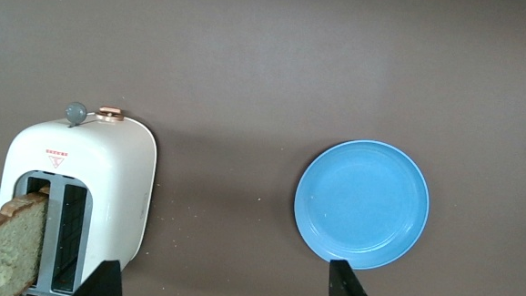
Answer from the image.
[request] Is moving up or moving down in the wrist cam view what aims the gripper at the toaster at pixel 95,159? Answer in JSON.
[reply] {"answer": "up"}
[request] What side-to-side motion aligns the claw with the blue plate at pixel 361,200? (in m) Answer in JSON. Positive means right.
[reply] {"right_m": 0.18}
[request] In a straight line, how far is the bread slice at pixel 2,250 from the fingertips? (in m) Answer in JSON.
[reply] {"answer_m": 0.29}
